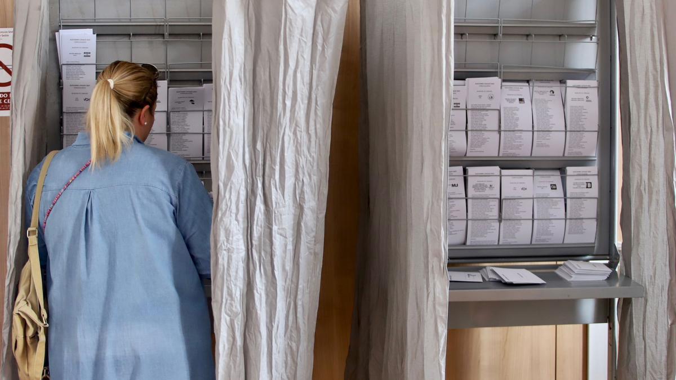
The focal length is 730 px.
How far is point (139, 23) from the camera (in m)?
2.395
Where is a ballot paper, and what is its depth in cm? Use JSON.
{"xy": [483, 117], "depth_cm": 242.0}
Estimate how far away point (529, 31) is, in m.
2.469
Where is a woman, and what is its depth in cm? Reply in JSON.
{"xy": [124, 245], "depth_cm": 192.1}
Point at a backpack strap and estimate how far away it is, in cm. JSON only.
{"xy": [34, 238], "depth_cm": 198.0}
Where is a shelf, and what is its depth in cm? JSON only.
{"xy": [535, 301], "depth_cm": 234.0}
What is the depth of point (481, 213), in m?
2.440
